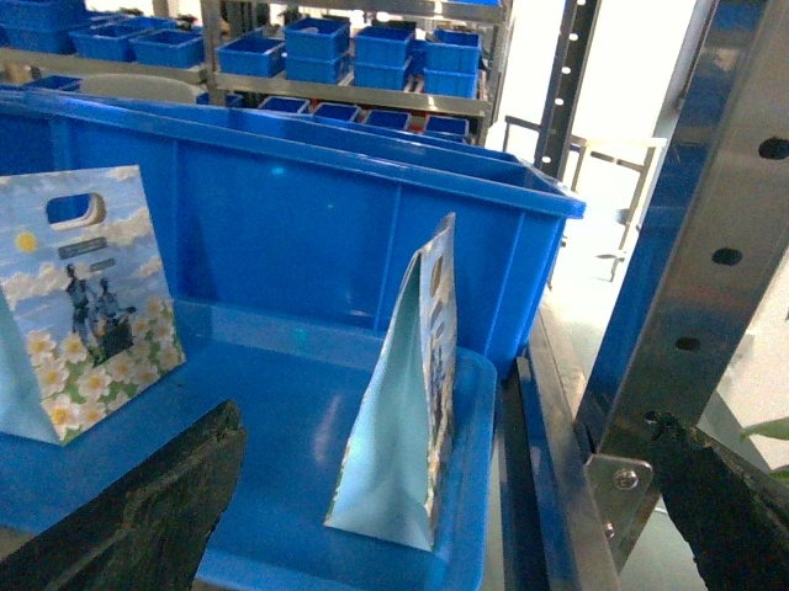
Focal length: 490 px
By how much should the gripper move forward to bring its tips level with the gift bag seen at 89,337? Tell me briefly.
Still 184 millimeters.
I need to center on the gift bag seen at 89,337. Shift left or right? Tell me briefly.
Left for the gift bag seen at 89,337.
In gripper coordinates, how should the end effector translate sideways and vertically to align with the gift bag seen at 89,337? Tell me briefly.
Move the gripper 215 millimeters left and 108 millimeters down.
